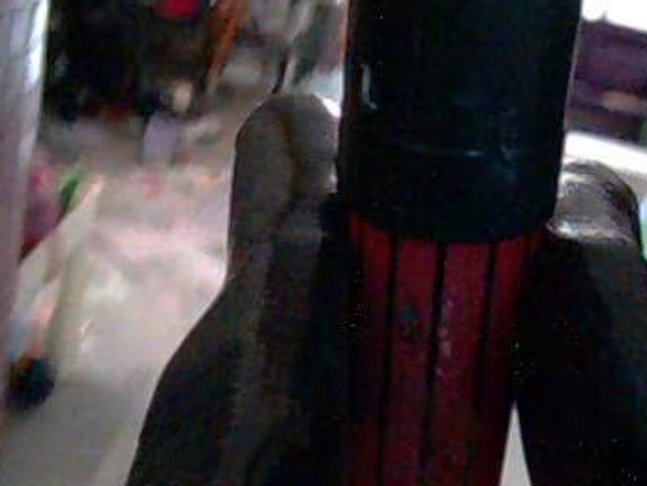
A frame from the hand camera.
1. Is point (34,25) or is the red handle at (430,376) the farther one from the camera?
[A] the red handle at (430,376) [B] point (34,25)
[B]
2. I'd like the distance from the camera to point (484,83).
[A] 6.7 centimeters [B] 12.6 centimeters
[A]
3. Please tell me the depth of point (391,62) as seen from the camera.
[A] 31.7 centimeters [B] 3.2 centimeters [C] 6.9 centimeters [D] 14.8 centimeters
[C]
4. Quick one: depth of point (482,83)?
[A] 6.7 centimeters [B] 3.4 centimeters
[A]
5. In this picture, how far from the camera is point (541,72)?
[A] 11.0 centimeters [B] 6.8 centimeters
[B]
